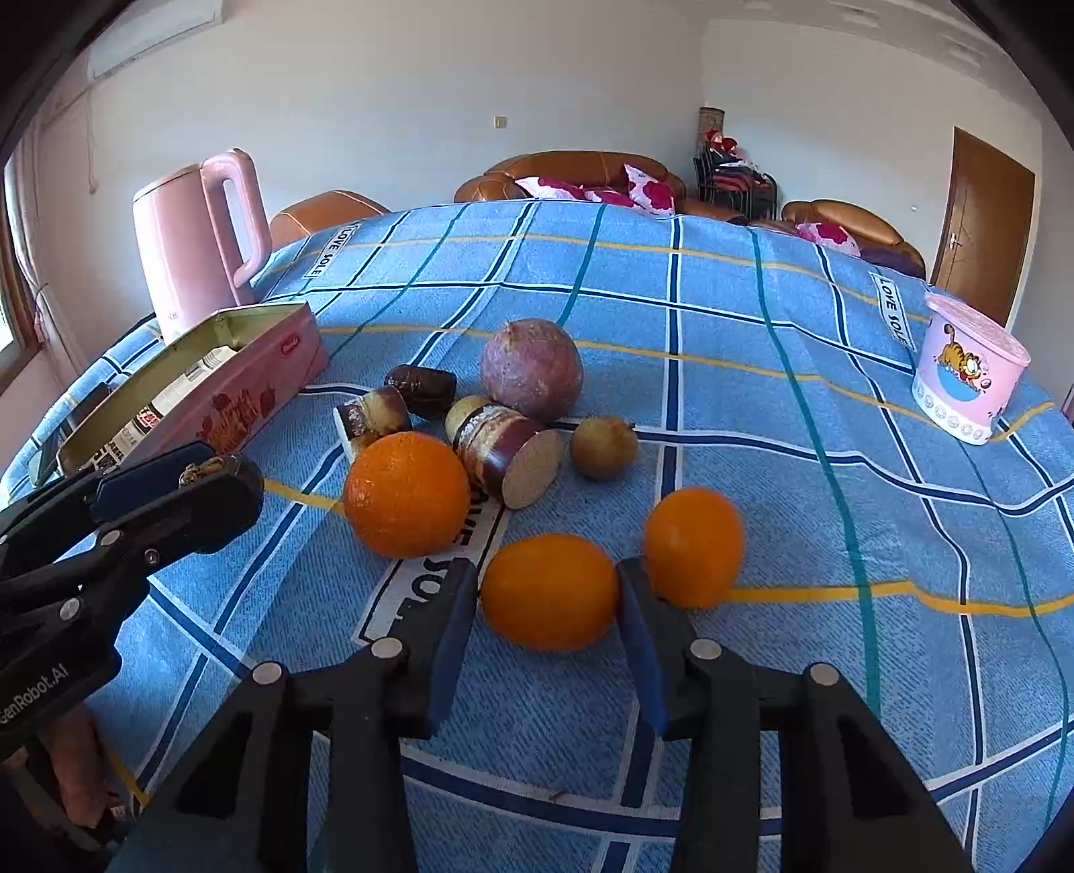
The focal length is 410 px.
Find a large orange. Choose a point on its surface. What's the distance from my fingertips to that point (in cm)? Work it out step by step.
Where the fingertips would meet: pixel (545, 576), depth ≈ 12.9 cm
Large orange: pixel (408, 486), depth ≈ 12.8 cm
Ahead = object depth - fingertip depth = 12.8 - 12.9 = -0.1 cm
Right of the fingertips ≈ -4.4 cm
Down from the fingertips ≈ -2.9 cm
Distance = √(ahead² + right² + down²) = √((-0.1)² + (-4.4)² + (-2.9)²) = 5.3 cm
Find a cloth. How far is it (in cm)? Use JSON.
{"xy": [848, 562], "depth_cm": 12.2}
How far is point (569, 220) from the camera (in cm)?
35.9
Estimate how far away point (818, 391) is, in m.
0.21
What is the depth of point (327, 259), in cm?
39.9
